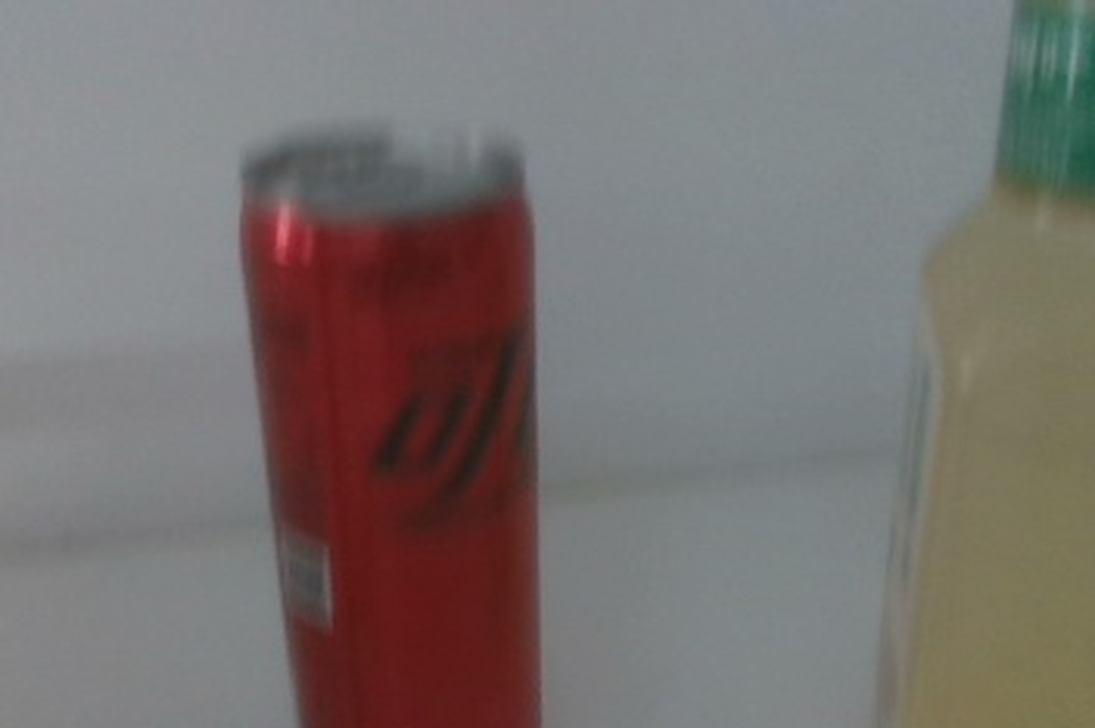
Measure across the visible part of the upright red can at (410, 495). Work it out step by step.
Physical size: about 5.4 cm
Edges: (273, 498), (537, 493)
Apparent size = sqrt((537 - 273)^2 + (498 - 493)^2) = 264 px
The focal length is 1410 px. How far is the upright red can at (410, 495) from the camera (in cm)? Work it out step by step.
Depth = focal length * physical size / apparent size = 1410 * 5.4 / 264 = 28.8 cm
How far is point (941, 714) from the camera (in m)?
0.278
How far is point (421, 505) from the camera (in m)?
0.272
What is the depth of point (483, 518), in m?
0.278
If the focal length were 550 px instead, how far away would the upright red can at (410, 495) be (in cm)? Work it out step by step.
Depth = focal length * physical size / apparent size = 550 * 5.4 / 264 = 11.2 cm
